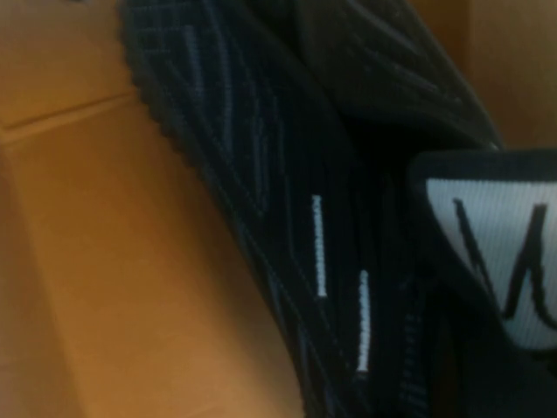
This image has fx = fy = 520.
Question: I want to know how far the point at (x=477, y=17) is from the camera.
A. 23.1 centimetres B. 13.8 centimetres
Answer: A. 23.1 centimetres

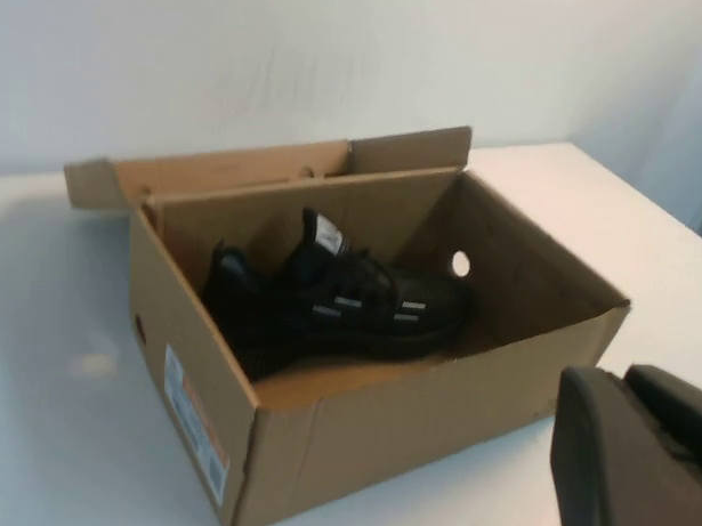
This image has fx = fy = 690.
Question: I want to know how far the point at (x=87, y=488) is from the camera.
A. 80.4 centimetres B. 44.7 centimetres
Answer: B. 44.7 centimetres

